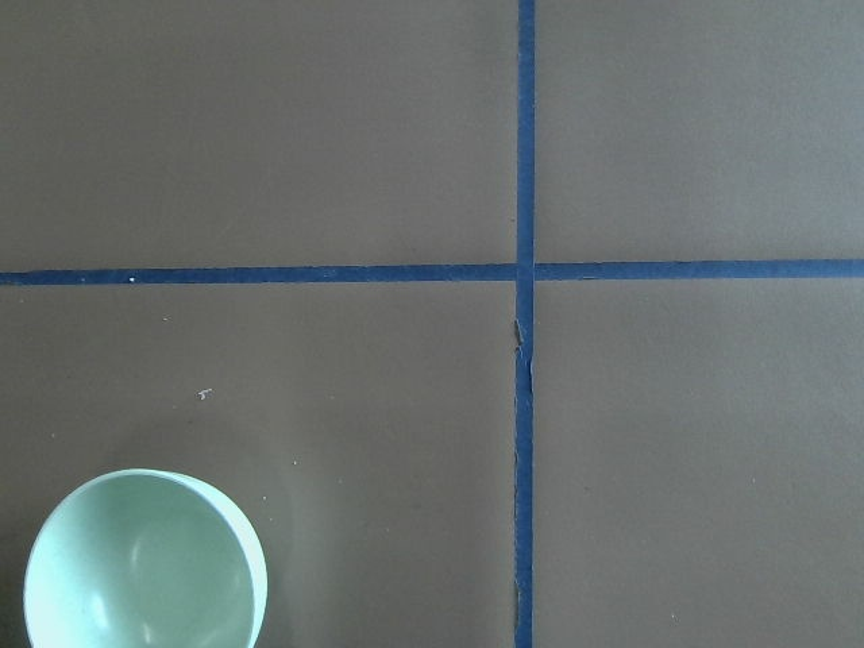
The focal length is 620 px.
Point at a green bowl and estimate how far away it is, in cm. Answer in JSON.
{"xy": [149, 560], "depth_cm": 38.4}
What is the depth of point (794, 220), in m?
0.350
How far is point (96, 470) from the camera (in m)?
0.402
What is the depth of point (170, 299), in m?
0.401
